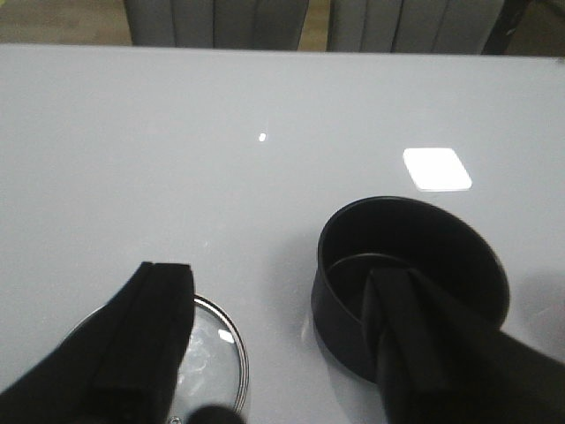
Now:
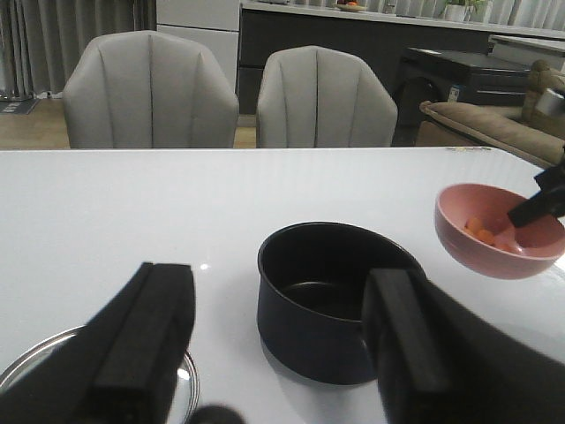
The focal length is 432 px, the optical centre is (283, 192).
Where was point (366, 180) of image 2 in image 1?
[452, 107]
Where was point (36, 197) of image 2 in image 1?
[92, 116]
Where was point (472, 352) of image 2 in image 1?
on the gripper
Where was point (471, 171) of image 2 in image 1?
out of view
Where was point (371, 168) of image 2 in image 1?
[459, 88]
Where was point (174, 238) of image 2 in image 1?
[230, 180]
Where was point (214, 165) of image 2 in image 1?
[277, 79]
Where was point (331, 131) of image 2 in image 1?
[417, 18]
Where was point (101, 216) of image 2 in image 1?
[157, 146]
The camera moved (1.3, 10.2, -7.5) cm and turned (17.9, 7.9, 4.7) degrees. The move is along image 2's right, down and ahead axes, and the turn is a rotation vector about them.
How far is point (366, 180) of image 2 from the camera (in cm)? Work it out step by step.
Same point in image 1: (452, 107)
Lens distortion: small
Without the rotation = (452, 107) rotated by (-17.9, -7.9, -4.7) degrees = (382, 234)
Shift in y = 234 − 180 = 54 px
Pixels from centre = 234 − 192 = 42 px
Depth = (focal length × move down − pixels from centre × move ahead) ÷ shift = (432 × 10.2 − 42 × (-7.5)) ÷ 54 = (4406.4 − (-315)) ÷ 54 = 4721.4 ÷ 54 = 87.4 cm
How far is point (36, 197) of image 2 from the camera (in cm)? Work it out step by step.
Same point in image 1: (92, 116)
Lens distortion: small
Without the rotation = (92, 116) rotated by (-17.9, -7.9, -4.7) degrees = (15, 271)
Shift in y = 271 − 197 = 74 px
Pixels from centre = 271 − 192 = 79 px
Depth = (focal length × move down − pixels from centre × move ahead) ÷ shift = (432 × 10.2 − 79 × (-7.5)) ÷ 74 = (4406.4 − (-592.5)) ÷ 74 = 4998.9 ÷ 74 = 67.6 cm
